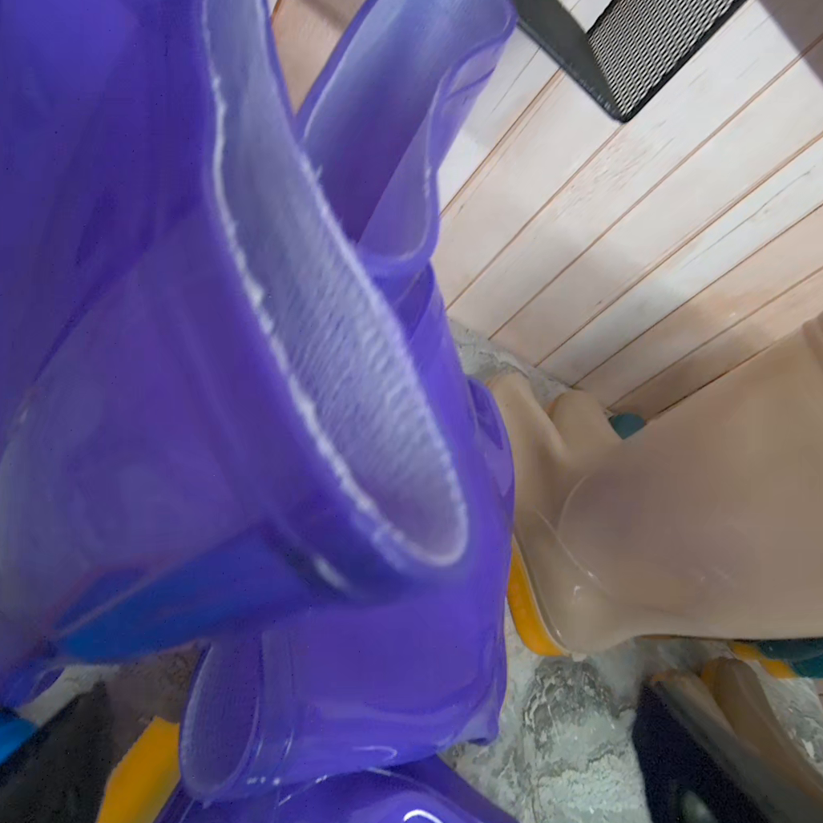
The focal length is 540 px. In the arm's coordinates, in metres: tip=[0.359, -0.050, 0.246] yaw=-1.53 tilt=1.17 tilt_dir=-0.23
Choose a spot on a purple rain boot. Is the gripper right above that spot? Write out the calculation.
Purple rain boot: pixel (304, 721)
Spot straight below the gripper: (246, 742)
Offset right in the image ≈ 0.017 m
Offset up in the image ≈ 0.005 m
Image right, in the arm's axes = (cos(yaw), sin(yaw)) = (cos(-1.53), sin(-1.53)) = (0.041, -0.999)
Image up, in the arm's axes = (-sin(yaw), cos(yaw)) = (0.999, 0.041)
Move = offset right × image right + offset up × image up = 0.017 × (0.041, -0.999) + 0.005 × (0.999, 0.041) = (0.006, -0.017) m
Target = tip + move = (0.359, -0.050) + (0.006, -0.017) = (0.365, -0.067) m
Length of the move = √(0.006² + (-0.017)²) = 0.018 m
Lined up (within 0.02 m)? 0.018 < 0.02, so yes
